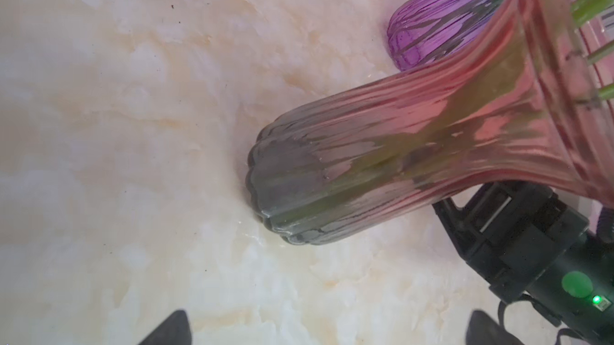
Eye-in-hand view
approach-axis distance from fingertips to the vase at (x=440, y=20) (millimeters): 336
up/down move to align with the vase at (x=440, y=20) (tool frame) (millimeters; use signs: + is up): 53
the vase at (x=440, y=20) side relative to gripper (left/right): right
